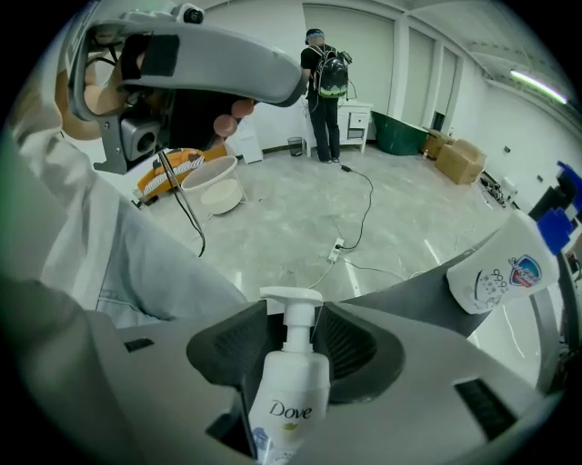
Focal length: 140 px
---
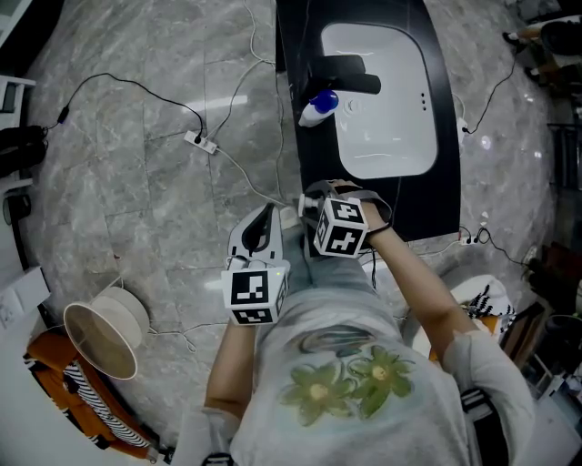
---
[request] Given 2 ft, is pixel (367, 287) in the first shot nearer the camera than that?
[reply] no
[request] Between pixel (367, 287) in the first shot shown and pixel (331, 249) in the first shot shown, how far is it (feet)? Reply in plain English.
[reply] That's roughly 1.3 ft.
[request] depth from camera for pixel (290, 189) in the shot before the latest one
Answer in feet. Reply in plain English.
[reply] 5.3 ft.
